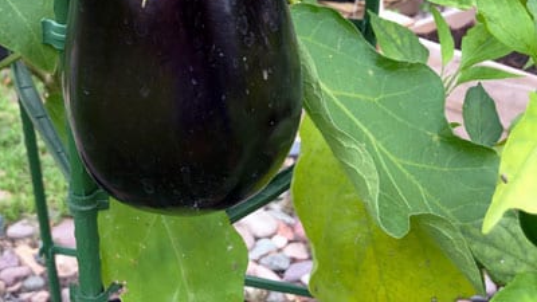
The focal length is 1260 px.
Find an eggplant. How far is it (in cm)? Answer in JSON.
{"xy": [180, 61], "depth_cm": 52.6}
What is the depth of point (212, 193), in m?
0.552
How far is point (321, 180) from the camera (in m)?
0.707
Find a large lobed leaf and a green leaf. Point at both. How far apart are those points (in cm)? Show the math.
Large lobed leaf: pixel (364, 239), depth ≈ 70.5 cm
Green leaf: pixel (389, 128), depth ≈ 67.1 cm
Difference in the image plane ≈ 6.6 cm
Depth difference = 70.5 − 67.1 = 3.4 cm
Distance = √(difference in the image plane² + depth difference²) = √(6.6² + 3.4²) = 7.4 cm
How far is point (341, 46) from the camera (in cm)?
69.1
